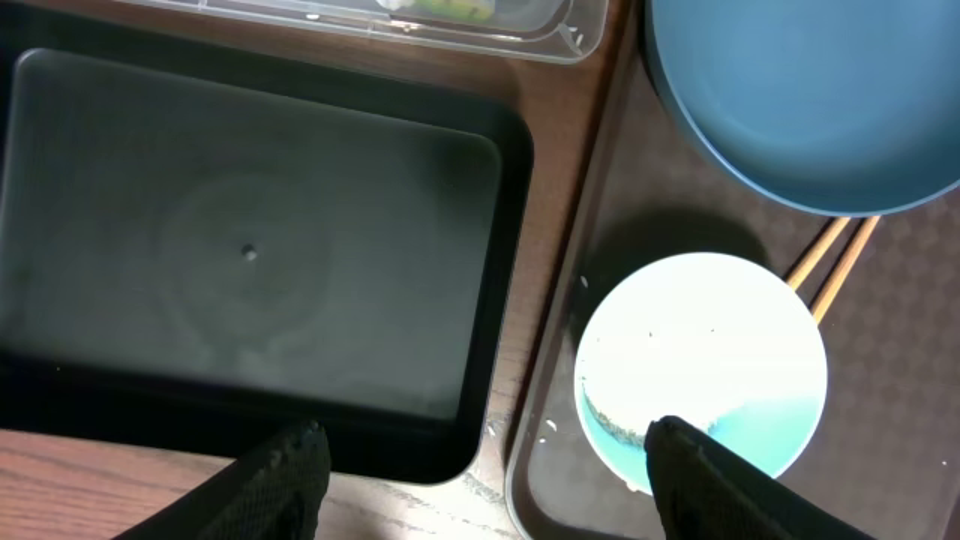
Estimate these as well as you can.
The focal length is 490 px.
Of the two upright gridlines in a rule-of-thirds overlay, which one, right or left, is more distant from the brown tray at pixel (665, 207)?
left
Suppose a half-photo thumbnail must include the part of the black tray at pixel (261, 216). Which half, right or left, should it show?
left
